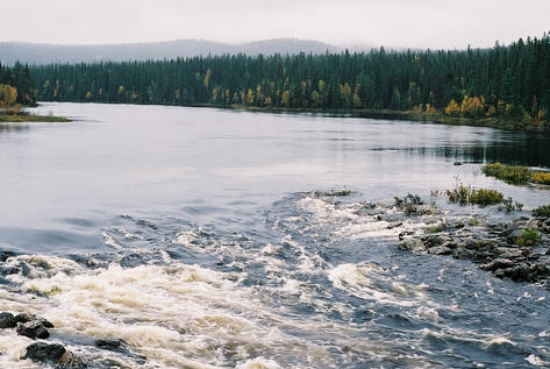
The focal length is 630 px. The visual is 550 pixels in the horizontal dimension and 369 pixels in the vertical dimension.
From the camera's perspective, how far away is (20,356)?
1480 centimetres

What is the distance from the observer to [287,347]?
16502mm

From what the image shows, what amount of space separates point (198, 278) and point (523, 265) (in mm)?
12156

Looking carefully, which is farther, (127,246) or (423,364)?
(127,246)

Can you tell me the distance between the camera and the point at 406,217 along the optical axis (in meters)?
35.3

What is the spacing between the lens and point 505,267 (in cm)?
2430

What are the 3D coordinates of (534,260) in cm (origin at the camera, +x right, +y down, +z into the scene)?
(1023, 299, 2513)

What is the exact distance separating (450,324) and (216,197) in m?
25.0

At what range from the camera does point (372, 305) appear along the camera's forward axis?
66.9ft

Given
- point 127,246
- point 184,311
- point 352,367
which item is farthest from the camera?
point 127,246

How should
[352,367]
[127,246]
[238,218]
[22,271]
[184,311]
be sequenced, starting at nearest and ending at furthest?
[352,367], [184,311], [22,271], [127,246], [238,218]

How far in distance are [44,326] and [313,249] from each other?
13765 mm

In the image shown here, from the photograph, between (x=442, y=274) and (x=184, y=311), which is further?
(x=442, y=274)

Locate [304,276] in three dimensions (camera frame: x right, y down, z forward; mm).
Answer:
(1091, 3453, 23744)

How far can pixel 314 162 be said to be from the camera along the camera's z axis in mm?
63174

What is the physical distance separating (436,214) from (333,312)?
17735mm

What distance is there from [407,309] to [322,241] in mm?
9953

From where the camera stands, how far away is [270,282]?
2280 cm

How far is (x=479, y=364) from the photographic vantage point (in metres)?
15.7

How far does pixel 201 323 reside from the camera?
18.1 meters

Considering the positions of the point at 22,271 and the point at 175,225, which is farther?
the point at 175,225

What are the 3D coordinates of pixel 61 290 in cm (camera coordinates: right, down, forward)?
(-706, 350, 2071)

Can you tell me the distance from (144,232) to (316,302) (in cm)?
1246
